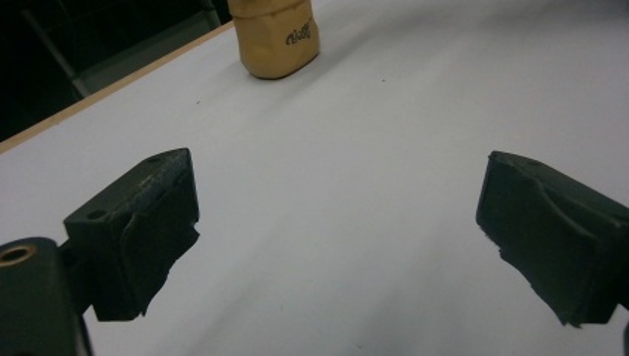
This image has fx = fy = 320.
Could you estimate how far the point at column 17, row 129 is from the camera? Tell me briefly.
The point at column 17, row 129 lies at roughly 50.7 in from the camera.
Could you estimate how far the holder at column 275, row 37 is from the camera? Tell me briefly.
The holder at column 275, row 37 lies at roughly 11.5 in from the camera.
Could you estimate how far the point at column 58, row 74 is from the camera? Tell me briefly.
The point at column 58, row 74 lies at roughly 51.8 in from the camera.
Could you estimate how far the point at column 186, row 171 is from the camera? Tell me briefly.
The point at column 186, row 171 lies at roughly 3.6 in from the camera.
